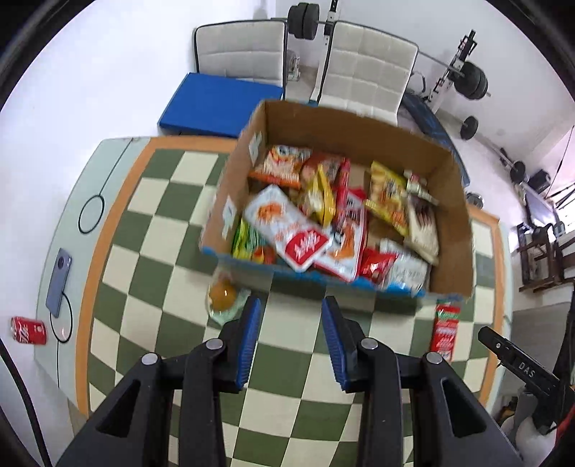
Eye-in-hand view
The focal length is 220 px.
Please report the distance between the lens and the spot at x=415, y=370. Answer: 6.0 cm
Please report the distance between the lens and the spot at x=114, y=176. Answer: 39.4 cm
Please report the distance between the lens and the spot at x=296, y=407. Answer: 25.5 cm
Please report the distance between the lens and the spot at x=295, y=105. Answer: 29.3 cm
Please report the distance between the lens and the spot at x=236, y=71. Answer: 72.4 cm
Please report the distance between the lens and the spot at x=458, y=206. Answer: 26.7 cm
